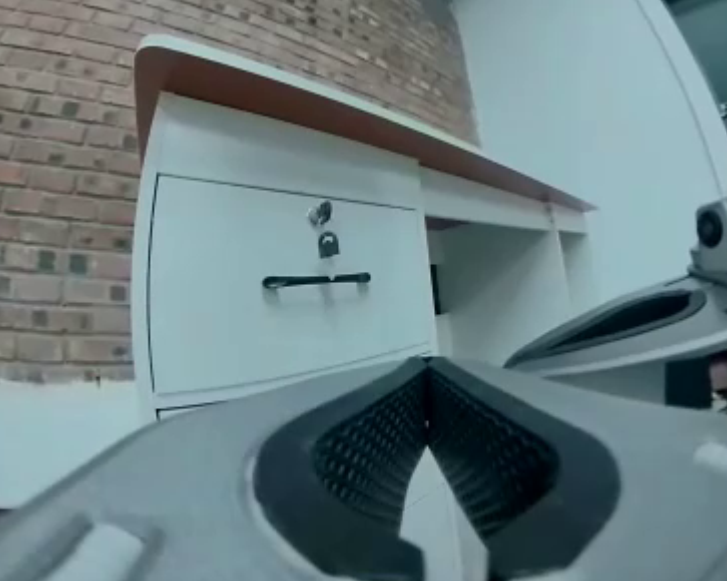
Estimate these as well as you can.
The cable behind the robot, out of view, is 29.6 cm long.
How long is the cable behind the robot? 29.6 cm
What is the depth value of point column 243, row 247? Round it. around 27 cm
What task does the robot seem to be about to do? Opening a desk drawer
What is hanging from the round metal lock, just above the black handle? A key
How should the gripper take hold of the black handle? Grip the middle and pull straight out
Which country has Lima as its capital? Peru
